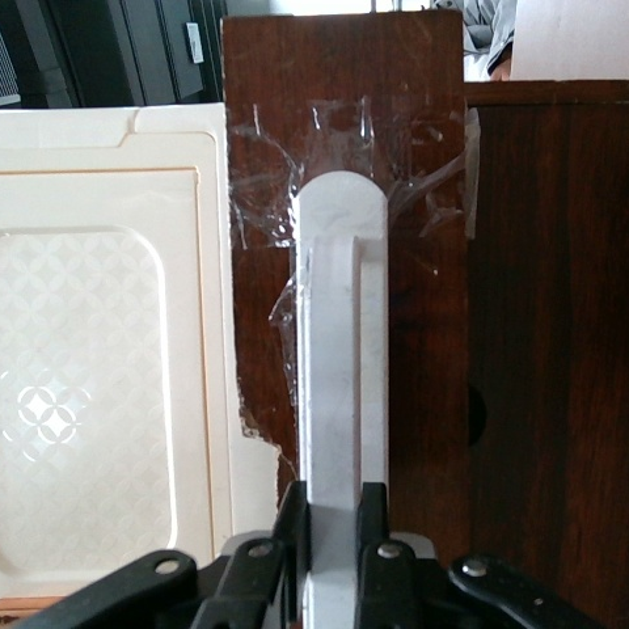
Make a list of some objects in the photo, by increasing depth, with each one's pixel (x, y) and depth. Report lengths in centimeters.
brown wooden board: [408, 66]; 16.3 cm
clear tape: [425, 161]; 16.7 cm

